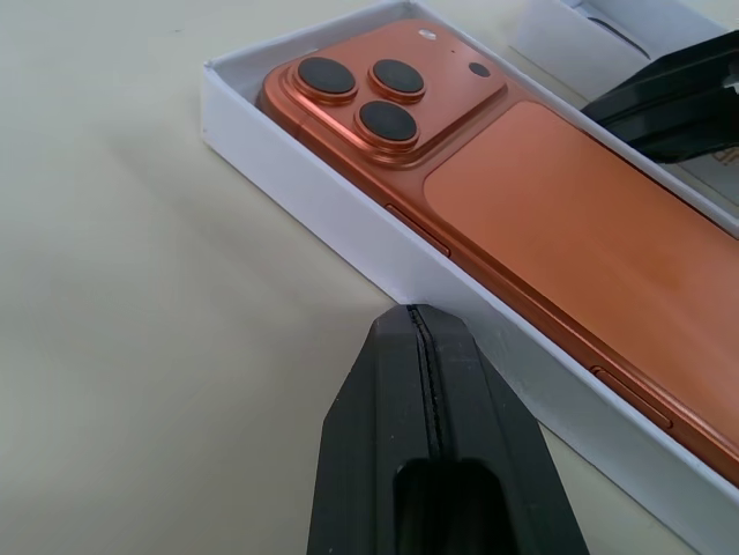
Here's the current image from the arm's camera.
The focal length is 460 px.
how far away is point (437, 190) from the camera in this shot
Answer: 10.1 centimeters
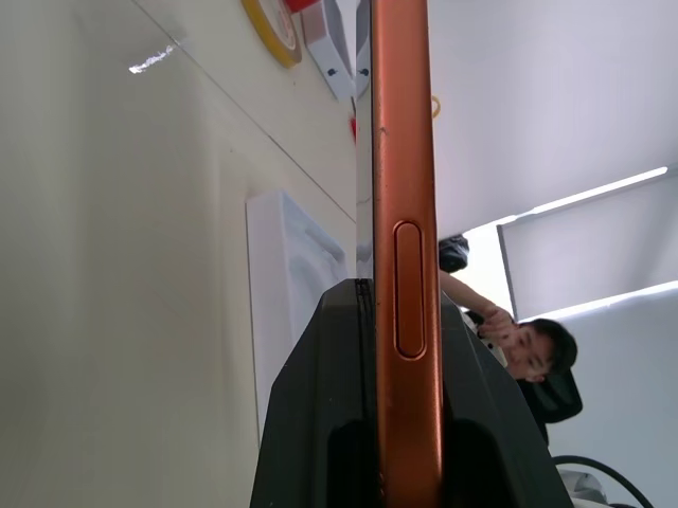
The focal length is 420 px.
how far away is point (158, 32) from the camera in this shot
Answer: 19.6 centimeters
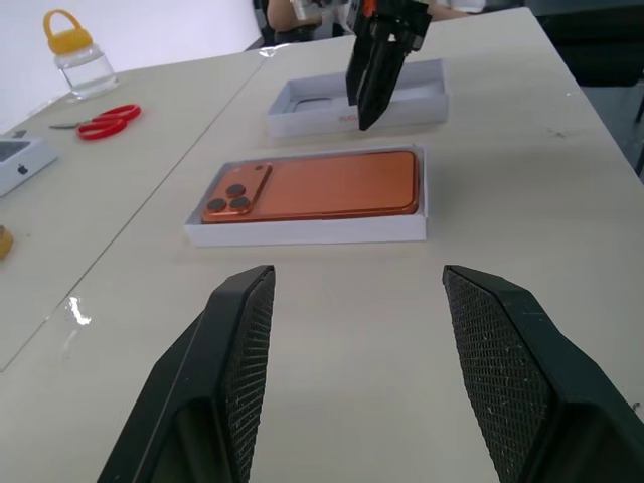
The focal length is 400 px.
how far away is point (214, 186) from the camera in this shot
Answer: 31.9 centimeters
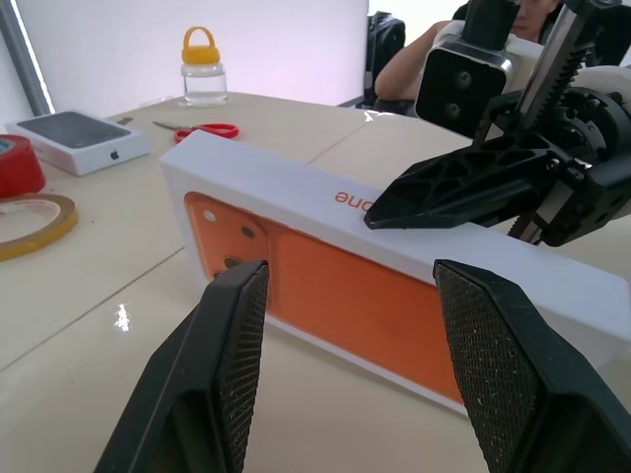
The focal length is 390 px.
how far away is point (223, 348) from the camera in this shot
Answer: 6.3 centimeters
